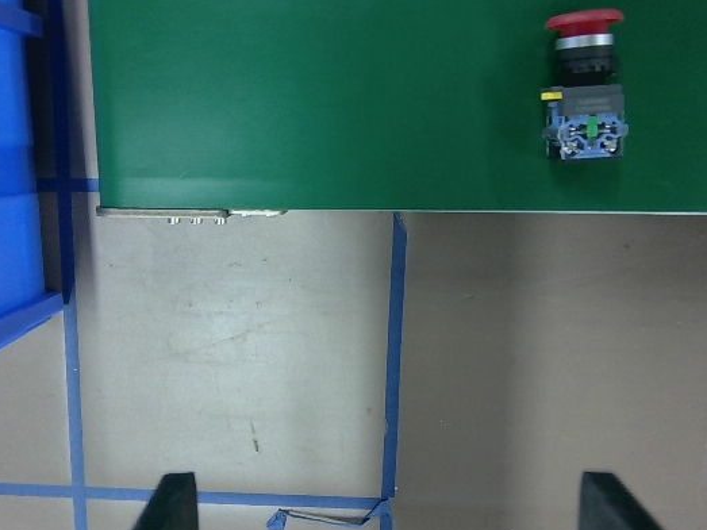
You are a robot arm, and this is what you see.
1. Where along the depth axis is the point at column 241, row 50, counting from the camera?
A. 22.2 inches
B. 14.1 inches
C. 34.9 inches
B. 14.1 inches
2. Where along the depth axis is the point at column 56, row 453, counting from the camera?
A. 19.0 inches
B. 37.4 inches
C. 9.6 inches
A. 19.0 inches
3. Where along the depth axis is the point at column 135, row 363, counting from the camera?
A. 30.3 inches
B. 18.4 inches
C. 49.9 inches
B. 18.4 inches
